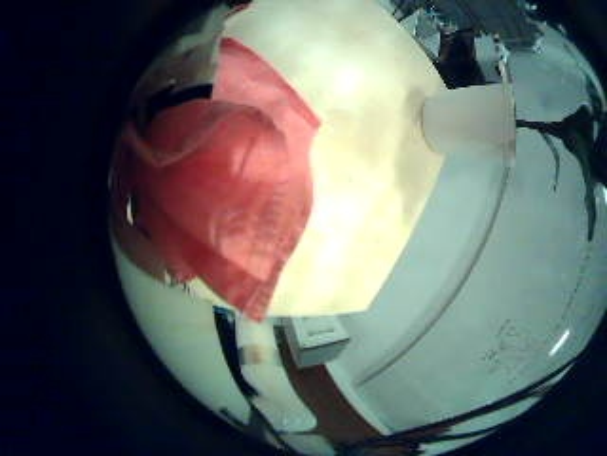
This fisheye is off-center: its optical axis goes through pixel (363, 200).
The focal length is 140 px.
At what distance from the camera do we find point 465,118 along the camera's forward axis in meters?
0.215

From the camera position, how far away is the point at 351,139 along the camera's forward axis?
23.5cm

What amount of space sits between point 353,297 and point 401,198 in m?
0.307

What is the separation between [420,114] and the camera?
303mm

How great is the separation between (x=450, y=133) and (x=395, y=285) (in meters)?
0.913

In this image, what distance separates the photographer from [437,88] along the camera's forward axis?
0.312 m

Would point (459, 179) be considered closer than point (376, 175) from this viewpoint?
No

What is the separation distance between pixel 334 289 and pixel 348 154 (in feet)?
1.016

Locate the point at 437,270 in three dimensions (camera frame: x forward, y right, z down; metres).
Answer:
(0.695, 0.409, 0.392)

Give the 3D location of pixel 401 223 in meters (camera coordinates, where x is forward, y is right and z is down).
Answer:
(0.370, 0.098, 0.060)

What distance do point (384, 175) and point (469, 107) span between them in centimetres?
22.6

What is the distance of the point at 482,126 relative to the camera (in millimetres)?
194

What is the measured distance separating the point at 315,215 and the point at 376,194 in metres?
0.130

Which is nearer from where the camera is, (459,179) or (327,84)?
(327,84)

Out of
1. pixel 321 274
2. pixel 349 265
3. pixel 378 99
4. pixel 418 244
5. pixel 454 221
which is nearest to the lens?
pixel 378 99

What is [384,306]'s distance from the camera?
0.840 meters

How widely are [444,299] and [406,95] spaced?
0.908 m

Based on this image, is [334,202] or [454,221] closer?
[334,202]

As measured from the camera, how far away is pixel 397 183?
32.1 centimetres

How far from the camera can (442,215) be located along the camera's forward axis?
767mm

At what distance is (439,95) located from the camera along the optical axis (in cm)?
25.9

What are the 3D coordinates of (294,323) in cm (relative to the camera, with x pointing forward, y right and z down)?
(81.0, -54.0, 95.9)

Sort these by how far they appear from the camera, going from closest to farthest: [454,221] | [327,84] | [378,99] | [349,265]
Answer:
[327,84], [378,99], [349,265], [454,221]
